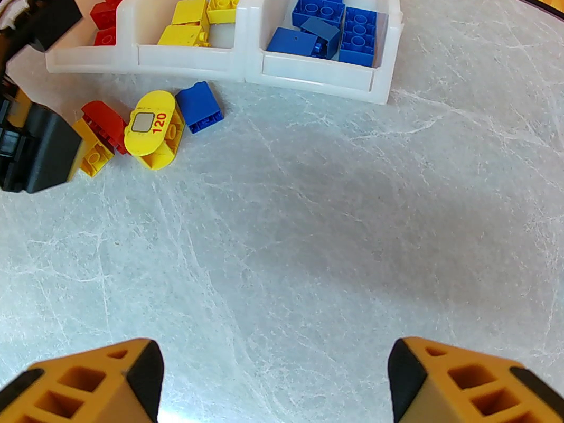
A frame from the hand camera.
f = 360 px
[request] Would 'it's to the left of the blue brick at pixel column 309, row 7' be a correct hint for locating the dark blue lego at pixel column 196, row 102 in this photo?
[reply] yes
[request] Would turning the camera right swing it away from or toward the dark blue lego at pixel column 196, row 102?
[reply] away from
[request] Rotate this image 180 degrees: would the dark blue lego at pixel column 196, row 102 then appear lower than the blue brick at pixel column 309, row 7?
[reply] no
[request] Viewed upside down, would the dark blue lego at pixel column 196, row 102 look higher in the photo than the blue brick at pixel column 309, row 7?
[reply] yes
